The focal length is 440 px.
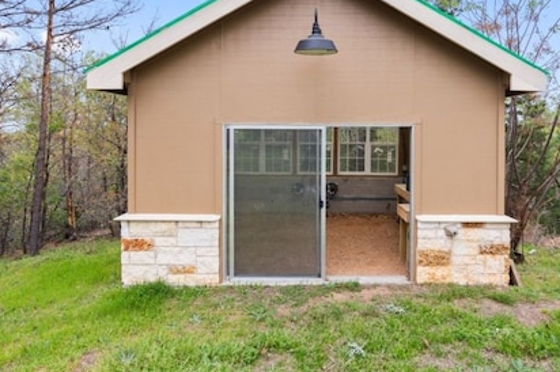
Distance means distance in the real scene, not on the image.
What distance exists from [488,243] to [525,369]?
2362mm

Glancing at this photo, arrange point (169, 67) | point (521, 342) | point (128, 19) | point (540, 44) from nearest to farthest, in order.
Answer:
point (521, 342) → point (169, 67) → point (540, 44) → point (128, 19)

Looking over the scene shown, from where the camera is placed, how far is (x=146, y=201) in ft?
20.0

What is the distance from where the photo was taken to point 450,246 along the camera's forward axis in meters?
5.77

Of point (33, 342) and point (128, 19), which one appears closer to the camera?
point (33, 342)

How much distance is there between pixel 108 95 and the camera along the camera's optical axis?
47.4ft

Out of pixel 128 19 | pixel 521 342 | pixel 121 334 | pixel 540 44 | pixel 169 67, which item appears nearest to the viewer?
pixel 521 342

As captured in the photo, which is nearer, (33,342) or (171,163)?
(33,342)

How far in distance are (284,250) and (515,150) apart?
530 centimetres

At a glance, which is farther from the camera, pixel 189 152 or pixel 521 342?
pixel 189 152

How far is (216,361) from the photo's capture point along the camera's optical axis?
394 centimetres

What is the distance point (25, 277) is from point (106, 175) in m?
7.68

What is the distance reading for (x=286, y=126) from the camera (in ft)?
19.0

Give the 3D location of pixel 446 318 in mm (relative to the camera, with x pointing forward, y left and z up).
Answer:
(4649, -1786, -1406)

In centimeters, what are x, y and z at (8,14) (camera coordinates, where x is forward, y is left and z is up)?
(1311, 781, 502)

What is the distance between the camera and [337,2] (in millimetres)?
5661

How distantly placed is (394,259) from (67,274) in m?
5.64

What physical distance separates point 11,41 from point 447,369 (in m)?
14.6

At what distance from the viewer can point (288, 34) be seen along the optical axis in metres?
5.74

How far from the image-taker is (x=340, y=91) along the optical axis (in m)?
5.72

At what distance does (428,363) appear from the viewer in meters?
3.77

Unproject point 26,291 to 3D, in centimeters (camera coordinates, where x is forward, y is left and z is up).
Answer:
(769, 408, -168)

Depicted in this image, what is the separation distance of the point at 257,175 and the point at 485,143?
10.1 ft
